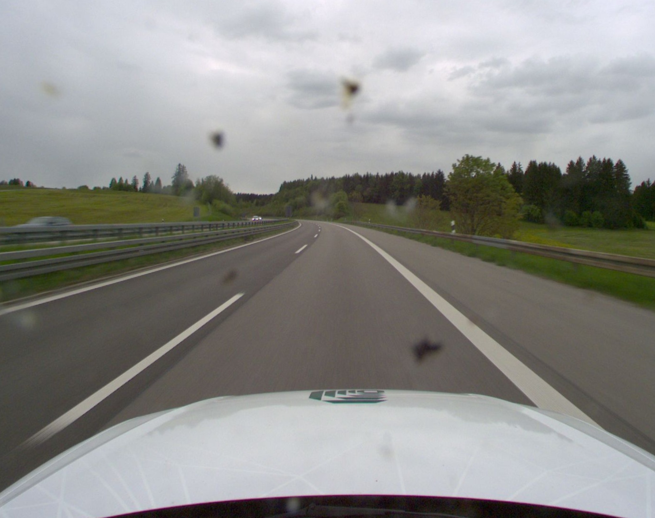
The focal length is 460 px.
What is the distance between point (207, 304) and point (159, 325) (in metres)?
1.66

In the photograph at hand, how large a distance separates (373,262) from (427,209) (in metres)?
49.4

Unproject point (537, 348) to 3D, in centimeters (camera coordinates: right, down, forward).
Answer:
(236, 97, 520)

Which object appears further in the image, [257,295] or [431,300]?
[257,295]

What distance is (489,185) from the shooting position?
40.0 m

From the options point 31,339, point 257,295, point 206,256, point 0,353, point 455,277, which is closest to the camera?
point 0,353

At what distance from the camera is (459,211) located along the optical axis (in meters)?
41.4

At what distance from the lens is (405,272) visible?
12.4m

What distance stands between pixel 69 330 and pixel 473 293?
6.79m

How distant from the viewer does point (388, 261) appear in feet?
51.0

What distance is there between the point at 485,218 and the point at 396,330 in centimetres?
3671

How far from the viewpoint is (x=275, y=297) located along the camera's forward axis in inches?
355

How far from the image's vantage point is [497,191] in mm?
40655

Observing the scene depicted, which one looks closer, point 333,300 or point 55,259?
point 333,300

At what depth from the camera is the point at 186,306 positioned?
27.2ft

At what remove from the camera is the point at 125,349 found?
222 inches

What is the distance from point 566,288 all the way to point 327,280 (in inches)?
205

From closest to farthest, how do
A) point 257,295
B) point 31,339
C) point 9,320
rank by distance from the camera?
1. point 31,339
2. point 9,320
3. point 257,295

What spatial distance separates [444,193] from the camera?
42.7m

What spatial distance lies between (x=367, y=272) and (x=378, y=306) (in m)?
4.80

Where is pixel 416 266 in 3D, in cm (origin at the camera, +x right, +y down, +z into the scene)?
(268, 20, 1370)

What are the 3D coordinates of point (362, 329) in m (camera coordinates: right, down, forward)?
(0.49, 0.92, 6.27)

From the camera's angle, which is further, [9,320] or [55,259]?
[55,259]
